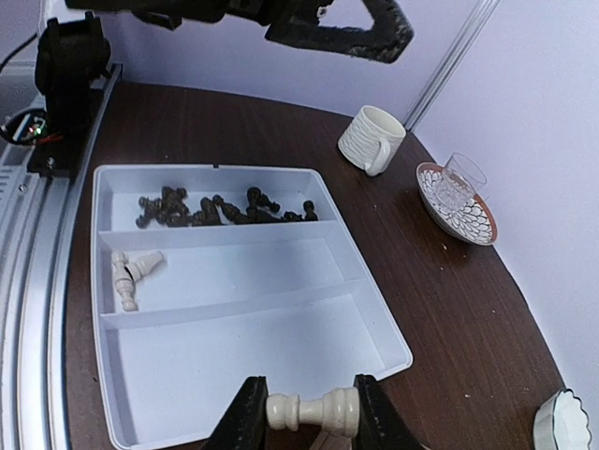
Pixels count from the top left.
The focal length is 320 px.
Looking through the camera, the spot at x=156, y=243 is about 11.2in away.
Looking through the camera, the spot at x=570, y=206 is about 17.9in away.
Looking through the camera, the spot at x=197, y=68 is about 21.4in away.
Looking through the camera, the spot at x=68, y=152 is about 12.0in away.
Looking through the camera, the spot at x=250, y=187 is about 15.3in away.
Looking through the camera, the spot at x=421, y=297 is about 15.7in away.
